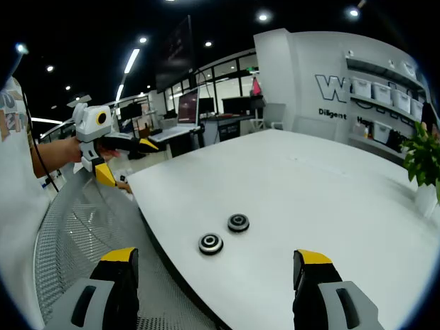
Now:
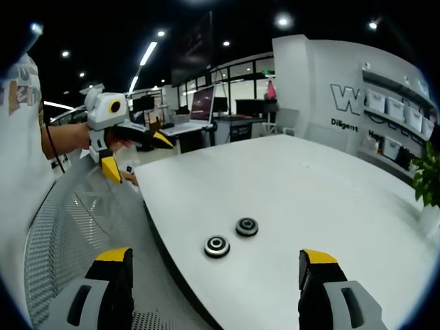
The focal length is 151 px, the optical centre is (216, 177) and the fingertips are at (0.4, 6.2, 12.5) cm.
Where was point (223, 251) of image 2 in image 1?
[217, 248]
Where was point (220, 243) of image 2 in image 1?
[213, 240]
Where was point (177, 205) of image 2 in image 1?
[170, 207]
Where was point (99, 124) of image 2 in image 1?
[88, 136]
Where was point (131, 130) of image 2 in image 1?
[119, 139]
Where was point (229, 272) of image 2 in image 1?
[225, 267]
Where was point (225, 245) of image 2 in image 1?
[218, 241]
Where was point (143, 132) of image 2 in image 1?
[130, 140]
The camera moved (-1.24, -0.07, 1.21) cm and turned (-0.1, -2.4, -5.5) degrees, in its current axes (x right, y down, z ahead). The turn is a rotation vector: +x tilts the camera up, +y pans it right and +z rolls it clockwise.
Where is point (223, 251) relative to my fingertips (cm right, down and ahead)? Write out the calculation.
In image 1: (217, 248)
Lens distortion: small
Without the rotation = (217, 248) rotated by (0.1, 2.4, 5.5) degrees = (217, 248)
Parallax in x = 217 − 223 = -6 px, too small to triangulate
Depth by eye ≈ 22.2 cm
Right of the camera ≈ 1.2 cm
Down from the camera ≈ 12.0 cm
From the fingertips = (right, down, depth) − fingertips = (1.2, 12.0, 22.2) − (0.4, 6.2, 12.5) = (0.8, 5.8, 9.7) cm
Would the fingertips close on that exact spot? no
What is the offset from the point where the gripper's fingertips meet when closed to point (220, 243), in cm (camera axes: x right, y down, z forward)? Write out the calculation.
In image 1: (213, 240)
Lens distortion: small
Without the rotation = (213, 240) rotated by (0.1, 2.4, 5.5) degrees = (213, 239)
Parallax in x = 213 − 220 = -7 px, too small to triangulate
Depth by eye ≈ 23.3 cm
Right of the camera ≈ 0.6 cm
Down from the camera ≈ 11.0 cm
From the fingertips = (right, down, depth) − fingertips = (0.6, 11.0, 23.3) − (0.4, 6.2, 12.5) = (0.2, 4.8, 10.8) cm
Would the fingertips close on that exact spot? no
